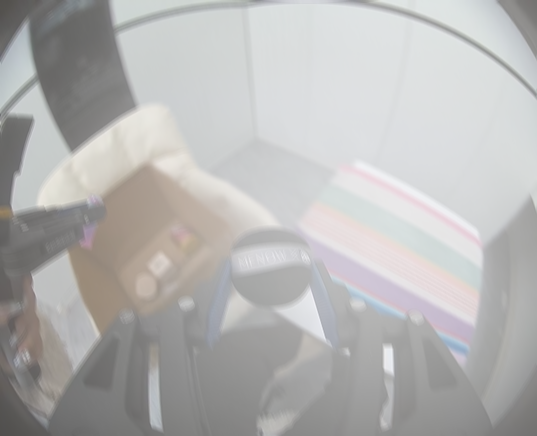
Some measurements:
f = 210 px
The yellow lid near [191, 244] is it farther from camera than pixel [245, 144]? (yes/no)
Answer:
no
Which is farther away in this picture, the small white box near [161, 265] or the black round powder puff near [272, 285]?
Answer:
the small white box
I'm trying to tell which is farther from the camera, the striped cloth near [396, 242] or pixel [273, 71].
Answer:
pixel [273, 71]
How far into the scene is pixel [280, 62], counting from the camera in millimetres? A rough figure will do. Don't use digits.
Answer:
nine hundred thirty-three millimetres
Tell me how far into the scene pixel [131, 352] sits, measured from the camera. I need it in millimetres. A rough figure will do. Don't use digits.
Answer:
forty-eight millimetres
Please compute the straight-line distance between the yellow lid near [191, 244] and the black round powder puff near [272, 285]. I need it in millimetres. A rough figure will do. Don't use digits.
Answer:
four hundred two millimetres
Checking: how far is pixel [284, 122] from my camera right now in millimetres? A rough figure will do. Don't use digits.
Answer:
one thousand two hundred forty-eight millimetres
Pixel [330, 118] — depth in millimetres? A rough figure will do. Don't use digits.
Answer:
one thousand thirteen millimetres
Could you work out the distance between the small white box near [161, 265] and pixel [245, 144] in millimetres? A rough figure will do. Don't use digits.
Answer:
one thousand two hundred thirty-three millimetres
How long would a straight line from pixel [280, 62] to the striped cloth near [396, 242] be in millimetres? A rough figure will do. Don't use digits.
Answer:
one thousand sixty-eight millimetres
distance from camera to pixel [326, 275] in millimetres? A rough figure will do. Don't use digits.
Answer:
one hundred two millimetres
